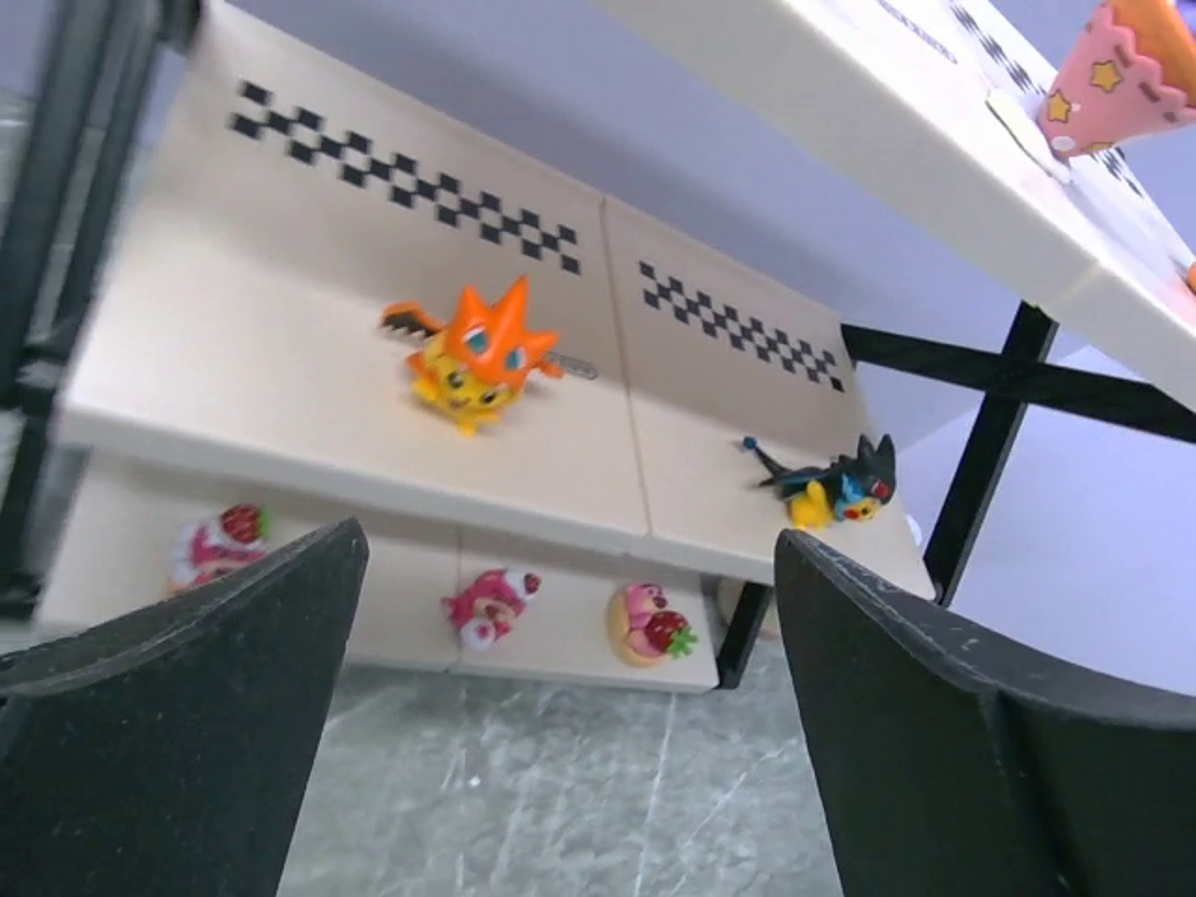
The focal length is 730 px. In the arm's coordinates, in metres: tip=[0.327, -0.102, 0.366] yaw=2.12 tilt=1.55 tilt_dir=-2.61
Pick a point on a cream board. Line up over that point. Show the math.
Cream board: at (703, 393)
Going straight down, the gripper lands at: (354, 703)
Gap right in the picture: about 0.159 m
Gap up in the picture: about 0.211 m
Picture right, in the arm's axes = (cos(yaw), sin(yaw)) = (cos(2.12), sin(2.12)) = (-0.522, 0.853)
Picture up, in the arm's axes = (-sin(yaw), cos(yaw)) = (-0.853, -0.522)
Move = gap right * picture right + gap up * picture up = 0.159 * (-0.522, 0.853) + 0.211 * (-0.853, -0.522) = (-0.263, 0.025) m
Goal = tip + move = (0.327, -0.102) + (-0.263, 0.025) = (0.064, -0.077) m
Length of the move = sqrt((-0.263)^2 + 0.025^2) = 0.264 m
Already lined up (within 0.02 m)? 0.264 >= 0.02, so no
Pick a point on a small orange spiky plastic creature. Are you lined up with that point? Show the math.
Small orange spiky plastic creature: at (475, 363)
Going straight down, the gripper lands at: (354, 703)
Gap right in the picture: about 0.001 m
Gap up in the picture: about 0.106 m
Picture right, in the arm's axes = (cos(yaw), sin(yaw)) = (cos(2.12), sin(2.12)) = (-0.522, 0.853)
Picture up, in the arm's axes = (-sin(yaw), cos(yaw)) = (-0.853, -0.522)
Move = gap right * picture right + gap up * picture up = 0.001 * (-0.522, 0.853) + 0.106 * (-0.853, -0.522) = (-0.091, -0.054) m
Goal = tip + move = (0.327, -0.102) + (-0.091, -0.054) = (0.236, -0.156) m
Length of the move = sqrt((-0.091)^2 + (-0.054)^2) = 0.106 m
Lined up (within 0.02 m)? 0.106 >= 0.02, so no
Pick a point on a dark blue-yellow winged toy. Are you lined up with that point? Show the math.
Dark blue-yellow winged toy: at (853, 486)
Going straight down, the gripper lands at: (354, 703)
Gap right in the picture: about 0.212 m
Gap up in the picture: about 0.139 m
Picture right, in the arm's axes = (cos(yaw), sin(yaw)) = (cos(2.12), sin(2.12)) = (-0.522, 0.853)
Picture up, in the arm's axes = (-sin(yaw), cos(yaw)) = (-0.853, -0.522)
Move = gap right * picture right + gap up * picture up = 0.212 * (-0.522, 0.853) + 0.139 * (-0.853, -0.522) = (-0.229, 0.108) m
Goal = tip + move = (0.327, -0.102) + (-0.229, 0.108) = (0.098, 0.006) m
Length of the move = sqrt((-0.229)^2 + 0.108^2) = 0.253 m
Lined up (within 0.02 m)? 0.253 >= 0.02, so no
